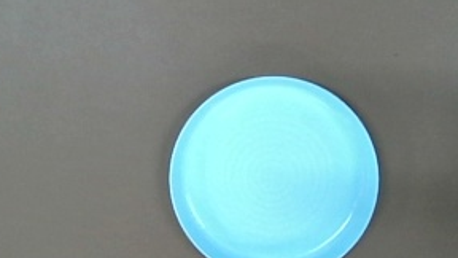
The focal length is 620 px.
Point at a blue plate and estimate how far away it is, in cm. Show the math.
Position in the image: (274, 164)
Edges: (170, 179), (379, 179)
Size in the image = 379 - 170 = 209 px
Actual size ≈ 18.6 cm
Depth = focal length · actual size / size in the image = 620 · 18.6 / 209 = 55.2 cm
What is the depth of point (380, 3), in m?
0.54
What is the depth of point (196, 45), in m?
0.56
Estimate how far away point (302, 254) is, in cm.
56.9
